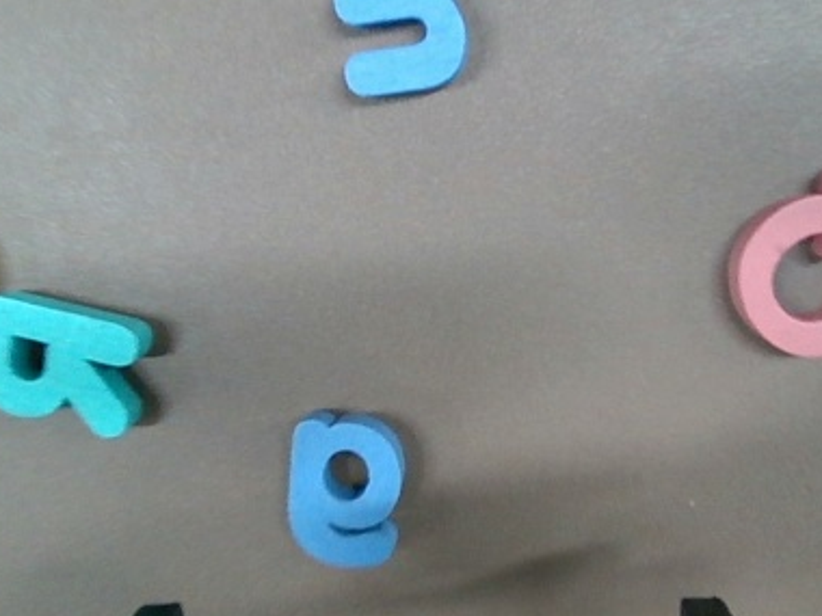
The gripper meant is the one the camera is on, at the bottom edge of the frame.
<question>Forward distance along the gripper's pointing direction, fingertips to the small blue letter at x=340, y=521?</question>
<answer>0.021 metres.</answer>
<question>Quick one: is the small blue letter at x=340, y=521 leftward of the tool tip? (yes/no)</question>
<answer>Yes.</answer>
